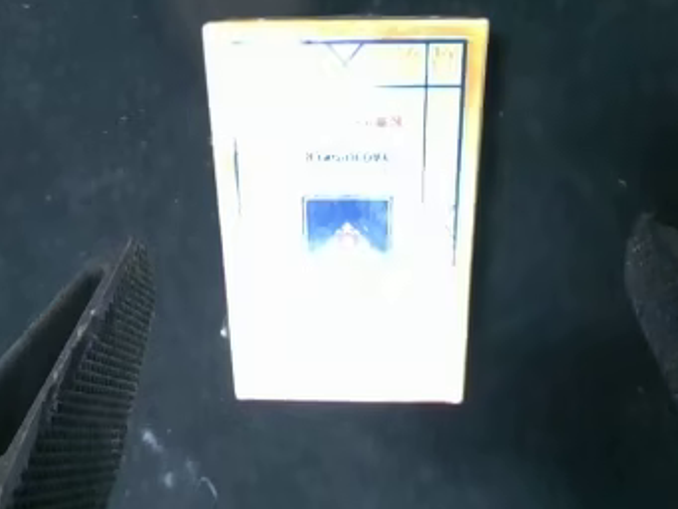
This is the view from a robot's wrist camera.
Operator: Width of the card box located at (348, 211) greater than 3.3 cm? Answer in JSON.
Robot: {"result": true}
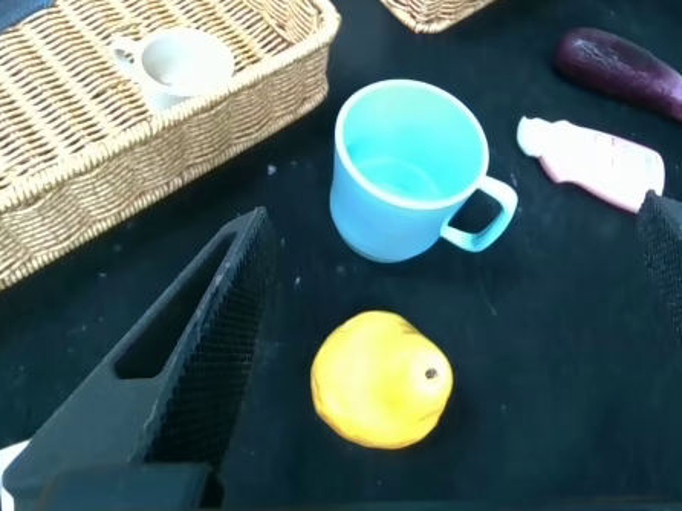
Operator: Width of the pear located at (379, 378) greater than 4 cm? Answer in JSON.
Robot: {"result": true}
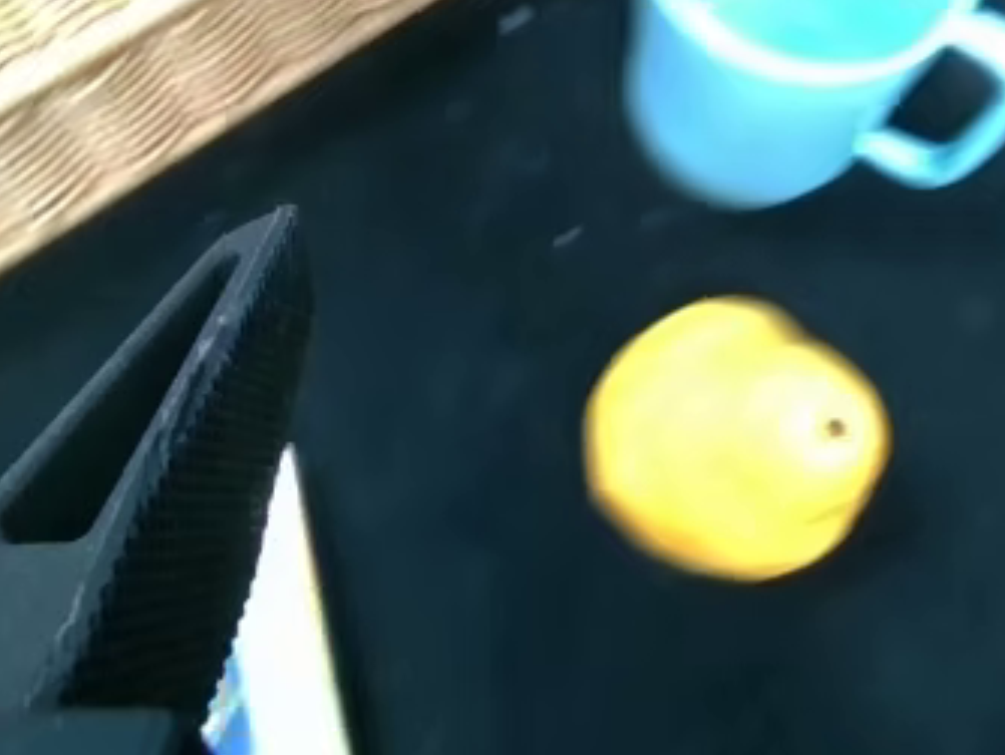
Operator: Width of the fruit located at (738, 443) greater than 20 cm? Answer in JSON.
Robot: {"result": false}
